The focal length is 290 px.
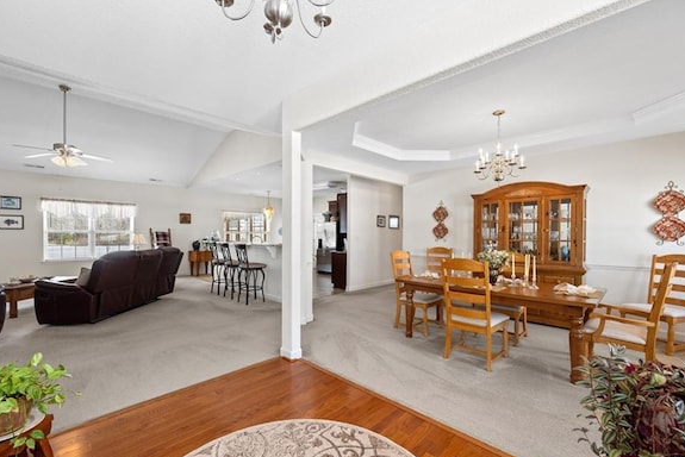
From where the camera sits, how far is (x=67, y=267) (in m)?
6.87

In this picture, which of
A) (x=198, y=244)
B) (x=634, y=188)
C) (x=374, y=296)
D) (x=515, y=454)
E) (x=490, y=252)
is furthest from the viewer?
(x=198, y=244)

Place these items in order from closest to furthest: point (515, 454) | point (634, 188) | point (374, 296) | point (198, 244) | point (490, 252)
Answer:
point (515, 454) → point (490, 252) → point (634, 188) → point (374, 296) → point (198, 244)

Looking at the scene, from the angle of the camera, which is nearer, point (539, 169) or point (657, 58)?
point (657, 58)

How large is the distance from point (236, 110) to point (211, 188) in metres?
6.14

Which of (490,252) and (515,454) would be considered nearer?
(515,454)

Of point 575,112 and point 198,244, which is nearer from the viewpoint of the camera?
point 575,112

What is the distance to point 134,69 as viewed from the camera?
242 centimetres

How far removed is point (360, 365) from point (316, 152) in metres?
3.30

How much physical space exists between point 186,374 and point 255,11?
2.96 meters

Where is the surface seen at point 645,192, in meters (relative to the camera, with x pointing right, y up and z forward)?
(3.98, 0.48, 3.91)

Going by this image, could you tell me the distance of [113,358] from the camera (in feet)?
9.55

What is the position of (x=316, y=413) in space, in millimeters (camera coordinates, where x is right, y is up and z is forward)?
(-187, -1316, 2052)

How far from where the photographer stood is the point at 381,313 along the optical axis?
4.58 meters

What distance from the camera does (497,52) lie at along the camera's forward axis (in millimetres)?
1709

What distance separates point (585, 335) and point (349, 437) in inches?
86.0

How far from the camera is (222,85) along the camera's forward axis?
2756mm

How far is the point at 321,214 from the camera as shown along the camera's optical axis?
1022cm

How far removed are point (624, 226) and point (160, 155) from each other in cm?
857

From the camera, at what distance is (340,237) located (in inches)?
287

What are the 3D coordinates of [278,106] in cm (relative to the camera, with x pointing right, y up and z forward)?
(-70, 132, 320)

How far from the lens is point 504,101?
3.24 metres

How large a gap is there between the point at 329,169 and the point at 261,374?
3.55 meters
